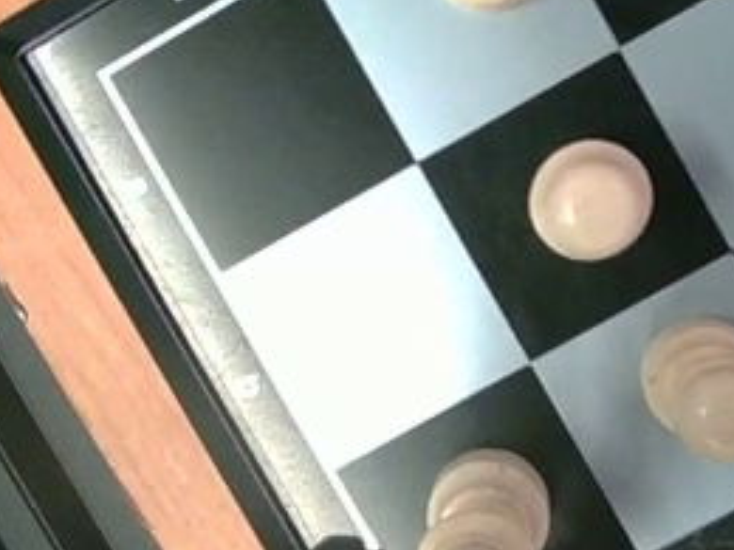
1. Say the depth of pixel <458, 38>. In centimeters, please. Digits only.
14.9
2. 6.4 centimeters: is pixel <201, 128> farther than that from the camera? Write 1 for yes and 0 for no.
1
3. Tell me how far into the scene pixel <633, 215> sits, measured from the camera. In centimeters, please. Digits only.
12.2
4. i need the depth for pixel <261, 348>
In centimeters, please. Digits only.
15.9
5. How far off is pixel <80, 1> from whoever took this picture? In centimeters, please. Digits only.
15.8
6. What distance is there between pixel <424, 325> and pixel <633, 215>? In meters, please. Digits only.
0.041
